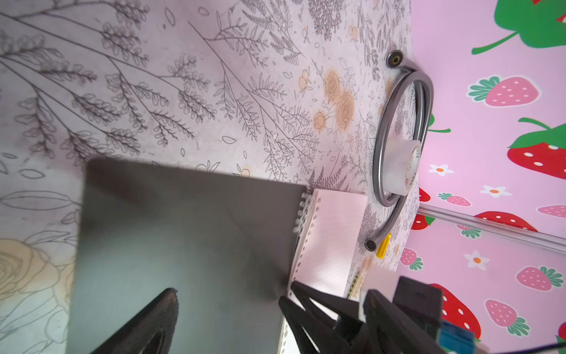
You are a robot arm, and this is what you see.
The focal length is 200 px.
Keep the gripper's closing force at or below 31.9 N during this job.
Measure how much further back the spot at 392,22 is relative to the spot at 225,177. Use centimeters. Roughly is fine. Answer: 14cm
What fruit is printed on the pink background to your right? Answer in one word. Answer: Strawberry
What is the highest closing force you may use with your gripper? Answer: You may use a closing force of up to 31.9 N.
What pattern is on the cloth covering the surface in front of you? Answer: The cloth has a pattern of leafy branches and flowers.
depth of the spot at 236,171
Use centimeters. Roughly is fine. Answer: 15cm
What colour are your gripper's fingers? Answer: Your gripper's fingers are black.
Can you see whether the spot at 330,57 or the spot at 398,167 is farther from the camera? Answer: the spot at 398,167
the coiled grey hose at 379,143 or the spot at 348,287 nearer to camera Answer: the coiled grey hose at 379,143
